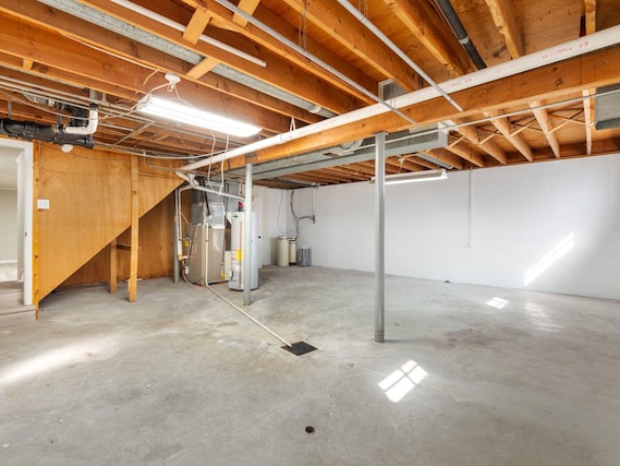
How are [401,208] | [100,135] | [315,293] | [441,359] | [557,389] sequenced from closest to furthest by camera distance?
[557,389]
[441,359]
[100,135]
[315,293]
[401,208]

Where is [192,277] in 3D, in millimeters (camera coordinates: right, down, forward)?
(-2361, 898, 5954)

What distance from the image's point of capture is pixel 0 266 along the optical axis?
717cm

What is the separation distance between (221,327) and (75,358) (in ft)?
4.32

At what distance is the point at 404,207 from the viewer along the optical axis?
686 cm

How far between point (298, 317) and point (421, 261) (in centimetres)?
391

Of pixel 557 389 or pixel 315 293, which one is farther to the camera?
pixel 315 293

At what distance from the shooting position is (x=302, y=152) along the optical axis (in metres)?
3.85

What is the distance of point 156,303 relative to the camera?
4.38 meters

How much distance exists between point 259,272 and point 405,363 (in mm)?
5199

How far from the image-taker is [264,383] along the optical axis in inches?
87.4

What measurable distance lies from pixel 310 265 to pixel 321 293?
334cm

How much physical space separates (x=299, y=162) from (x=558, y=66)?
2.95 metres

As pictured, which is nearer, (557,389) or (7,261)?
(557,389)

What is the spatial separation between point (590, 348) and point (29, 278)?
627cm

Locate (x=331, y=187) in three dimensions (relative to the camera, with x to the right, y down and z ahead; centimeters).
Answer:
(61, -128, 831)

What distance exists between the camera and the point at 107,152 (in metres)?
4.51

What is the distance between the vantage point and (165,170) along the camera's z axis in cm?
514

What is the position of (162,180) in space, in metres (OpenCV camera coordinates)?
(-2.51, -0.89, 5.07)

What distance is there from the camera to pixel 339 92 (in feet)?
9.51

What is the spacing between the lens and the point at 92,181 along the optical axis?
14.4ft

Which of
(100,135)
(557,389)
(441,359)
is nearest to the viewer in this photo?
(557,389)

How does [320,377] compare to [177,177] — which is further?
[177,177]
